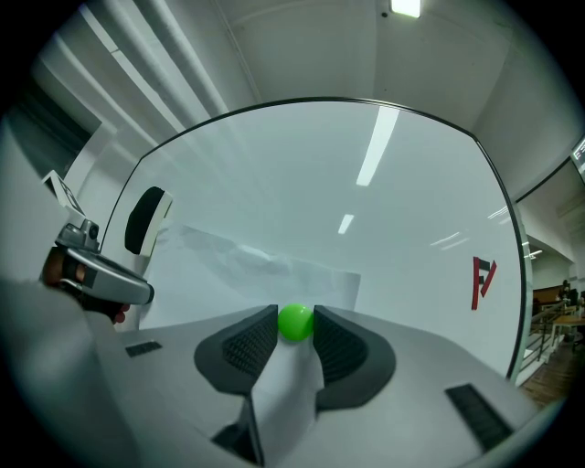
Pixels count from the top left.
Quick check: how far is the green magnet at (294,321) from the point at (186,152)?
The distance is about 0.390 metres.
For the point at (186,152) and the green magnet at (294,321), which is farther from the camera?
The point at (186,152) is further.
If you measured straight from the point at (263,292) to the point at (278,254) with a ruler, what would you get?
0.037 metres
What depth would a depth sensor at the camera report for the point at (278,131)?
About 0.194 metres from the camera.
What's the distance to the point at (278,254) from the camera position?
It's about 0.127 metres away.
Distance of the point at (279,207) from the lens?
About 0.143 metres from the camera.
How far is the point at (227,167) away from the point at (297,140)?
Roughly 0.112 metres in a straight line.
